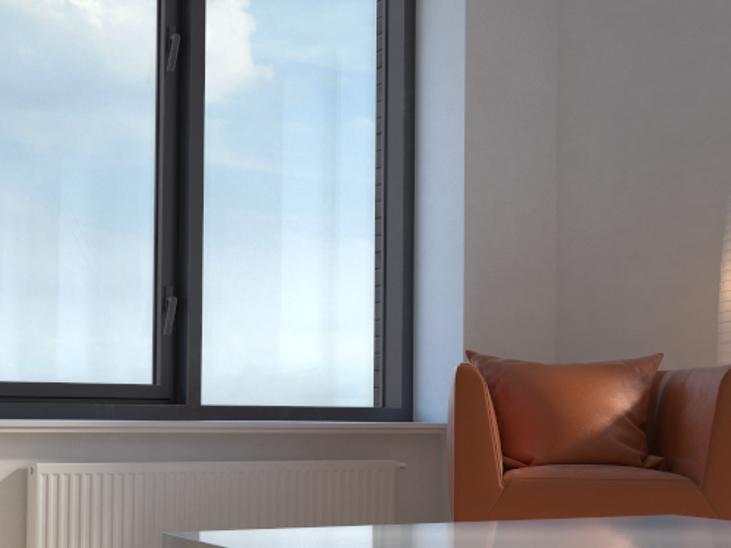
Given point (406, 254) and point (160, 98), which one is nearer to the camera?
point (160, 98)

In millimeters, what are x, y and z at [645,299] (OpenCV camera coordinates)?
(1087, 105, 5207)

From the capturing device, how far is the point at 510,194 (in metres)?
5.21

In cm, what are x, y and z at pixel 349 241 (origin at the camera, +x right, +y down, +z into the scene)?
(-7, -13, 535)

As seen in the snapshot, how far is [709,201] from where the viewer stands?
519 centimetres

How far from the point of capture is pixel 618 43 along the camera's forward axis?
5338mm

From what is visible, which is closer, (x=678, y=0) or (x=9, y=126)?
(x=9, y=126)

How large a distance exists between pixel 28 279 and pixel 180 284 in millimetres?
577

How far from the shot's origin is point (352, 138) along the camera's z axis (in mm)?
5398

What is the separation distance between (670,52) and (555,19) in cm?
47

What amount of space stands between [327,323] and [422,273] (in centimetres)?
43

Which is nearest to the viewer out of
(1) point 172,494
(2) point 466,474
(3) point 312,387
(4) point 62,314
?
(2) point 466,474

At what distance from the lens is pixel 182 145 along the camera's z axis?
4928 millimetres

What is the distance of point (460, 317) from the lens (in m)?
5.05

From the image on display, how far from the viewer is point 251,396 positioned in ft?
16.6

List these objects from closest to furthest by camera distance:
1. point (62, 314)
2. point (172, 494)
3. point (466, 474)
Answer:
point (466, 474) → point (172, 494) → point (62, 314)

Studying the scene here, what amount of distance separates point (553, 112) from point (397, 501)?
1679 millimetres

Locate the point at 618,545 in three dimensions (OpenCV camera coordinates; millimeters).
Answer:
(378, 407, 1962)

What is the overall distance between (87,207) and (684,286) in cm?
232

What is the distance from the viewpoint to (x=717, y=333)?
5.13 metres

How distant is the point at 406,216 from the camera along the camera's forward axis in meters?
5.35

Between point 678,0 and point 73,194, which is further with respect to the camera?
point 678,0

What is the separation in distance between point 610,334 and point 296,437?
1.34 metres
